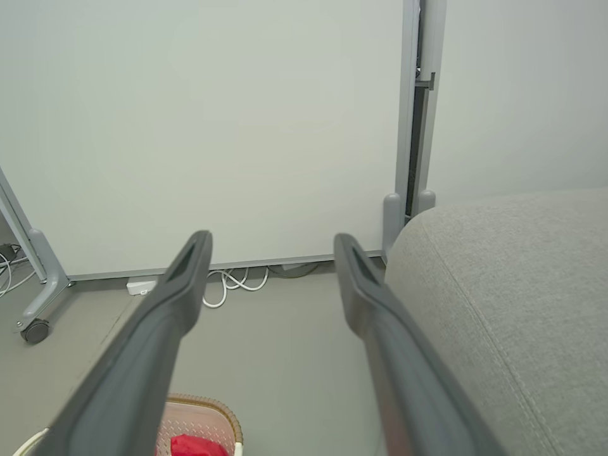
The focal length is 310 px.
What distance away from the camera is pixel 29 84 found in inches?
23.22

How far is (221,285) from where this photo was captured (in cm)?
88.2

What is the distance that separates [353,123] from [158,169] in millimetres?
456

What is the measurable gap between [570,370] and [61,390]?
2.780 feet

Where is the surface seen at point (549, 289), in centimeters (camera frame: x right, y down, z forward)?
(21.7, 5.5, 28.7)

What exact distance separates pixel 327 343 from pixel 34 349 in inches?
29.13

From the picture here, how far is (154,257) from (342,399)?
1.949 ft

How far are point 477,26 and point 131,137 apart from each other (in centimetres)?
73.5

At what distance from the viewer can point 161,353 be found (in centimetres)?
6.7

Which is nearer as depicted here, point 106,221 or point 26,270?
point 106,221

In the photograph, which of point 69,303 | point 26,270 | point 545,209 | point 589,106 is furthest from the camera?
point 26,270

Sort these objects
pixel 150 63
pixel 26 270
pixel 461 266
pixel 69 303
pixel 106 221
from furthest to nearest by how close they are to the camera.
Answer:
1. pixel 26 270
2. pixel 69 303
3. pixel 106 221
4. pixel 150 63
5. pixel 461 266

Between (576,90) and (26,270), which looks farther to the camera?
(26,270)

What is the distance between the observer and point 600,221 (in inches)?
14.13

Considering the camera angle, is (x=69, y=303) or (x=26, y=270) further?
(x=26, y=270)

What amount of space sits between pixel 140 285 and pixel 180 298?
0.923m

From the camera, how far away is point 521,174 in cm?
74.1

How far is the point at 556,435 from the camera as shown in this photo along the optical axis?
7.94 inches

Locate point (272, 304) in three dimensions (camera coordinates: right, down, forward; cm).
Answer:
(-8.4, 20.1, 80.1)

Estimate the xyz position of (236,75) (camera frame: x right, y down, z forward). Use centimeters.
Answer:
(-13.8, -31.0, 61.0)

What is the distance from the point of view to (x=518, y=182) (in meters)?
0.751

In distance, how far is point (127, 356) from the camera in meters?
0.061

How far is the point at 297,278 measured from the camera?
0.881m
